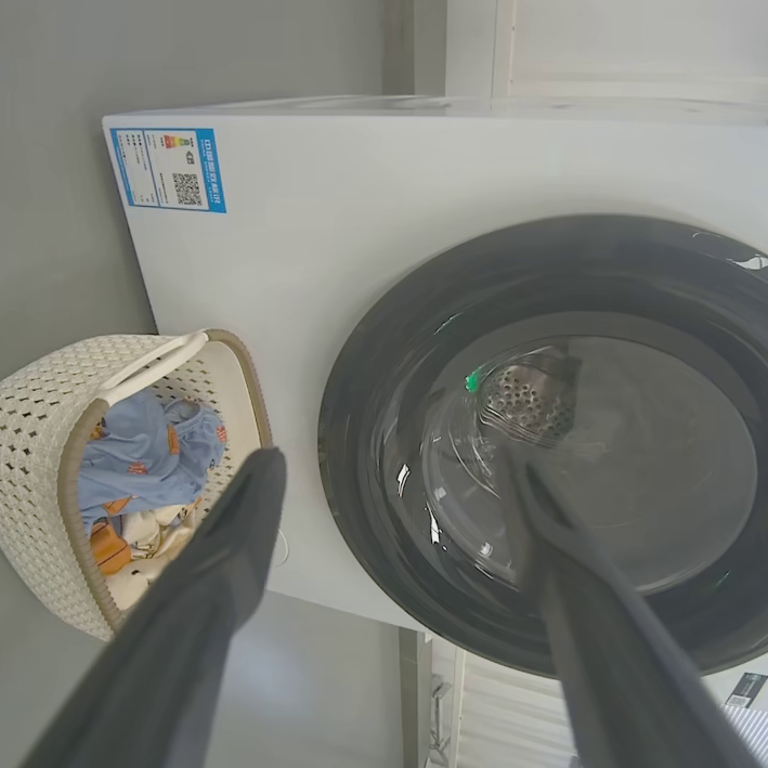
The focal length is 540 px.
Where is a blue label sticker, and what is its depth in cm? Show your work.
Position in the image: (166, 157)
Edge pixels: (168, 128), (168, 208)
Span in pixels = 208 - 128 = 80 px
True span ≈ 6.7 cm
Distance = focal length · true span / span in pixels = 540 · 6.7 / 80 = 45.2 cm
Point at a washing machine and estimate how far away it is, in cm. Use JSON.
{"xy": [700, 287], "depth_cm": 35.6}
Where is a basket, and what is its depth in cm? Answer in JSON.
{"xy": [30, 419], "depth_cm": 36.6}
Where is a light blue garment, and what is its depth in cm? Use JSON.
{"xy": [131, 468], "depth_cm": 42.2}
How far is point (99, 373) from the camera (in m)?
0.391
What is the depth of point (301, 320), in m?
0.483
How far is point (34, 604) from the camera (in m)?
0.469
